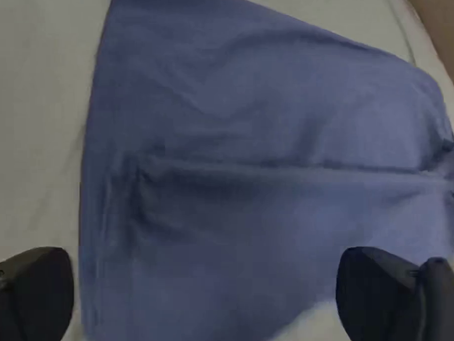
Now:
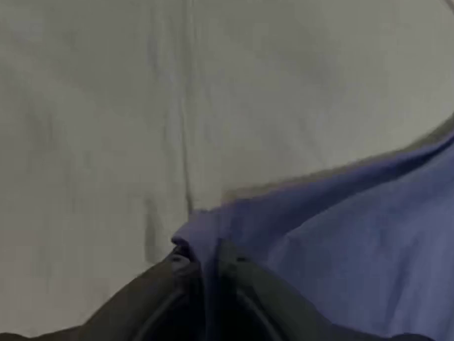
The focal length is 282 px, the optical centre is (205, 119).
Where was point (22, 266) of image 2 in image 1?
[42, 33]
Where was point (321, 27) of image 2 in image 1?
[301, 10]
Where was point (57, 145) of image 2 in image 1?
out of view
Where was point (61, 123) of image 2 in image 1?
out of view
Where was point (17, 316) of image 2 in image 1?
[16, 63]
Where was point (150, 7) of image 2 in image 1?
out of view
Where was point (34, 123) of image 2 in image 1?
out of view
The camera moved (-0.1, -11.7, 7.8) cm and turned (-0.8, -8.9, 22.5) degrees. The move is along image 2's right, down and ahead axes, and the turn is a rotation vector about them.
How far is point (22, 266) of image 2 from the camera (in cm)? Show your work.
Match in image 1: (42, 33)
Lens distortion: too large to triangulate
Depth ≈ 14.1 cm
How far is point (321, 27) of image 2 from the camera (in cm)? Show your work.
Match in image 1: (301, 10)
Lens distortion: too large to triangulate
Depth ≈ 27.2 cm
